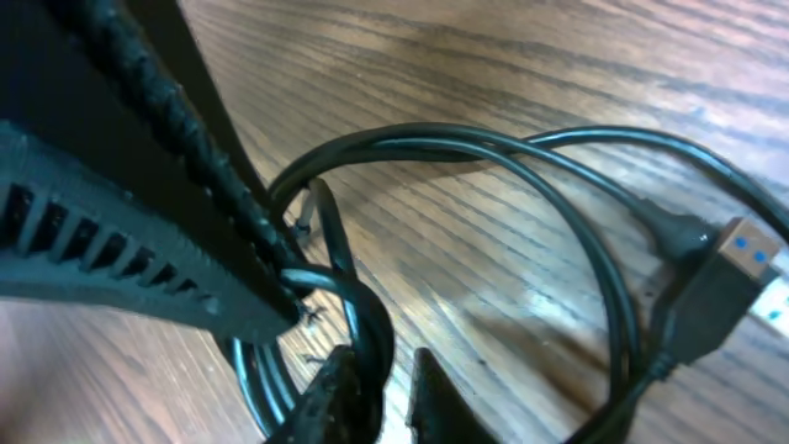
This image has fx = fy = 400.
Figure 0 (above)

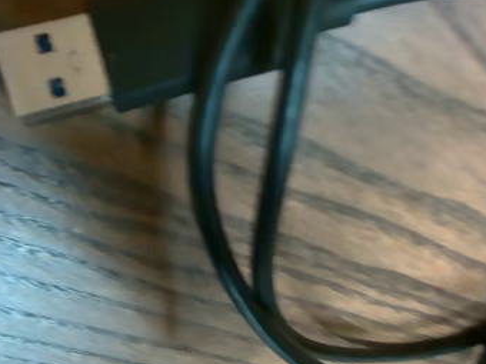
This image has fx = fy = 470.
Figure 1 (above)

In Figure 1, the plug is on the left.
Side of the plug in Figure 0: right.
